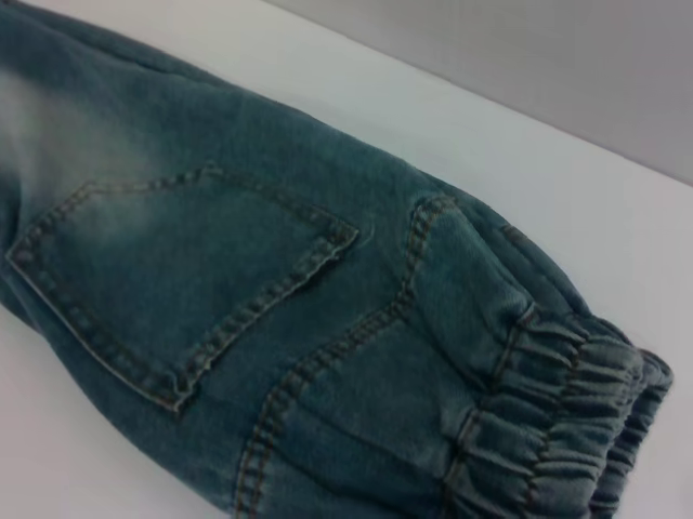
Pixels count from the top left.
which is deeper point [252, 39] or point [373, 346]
Point [252, 39]

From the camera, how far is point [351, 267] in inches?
11.8 inches

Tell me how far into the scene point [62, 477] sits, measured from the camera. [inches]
10.5 inches

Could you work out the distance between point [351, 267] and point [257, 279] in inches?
1.7 inches

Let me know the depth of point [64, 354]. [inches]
11.4 inches

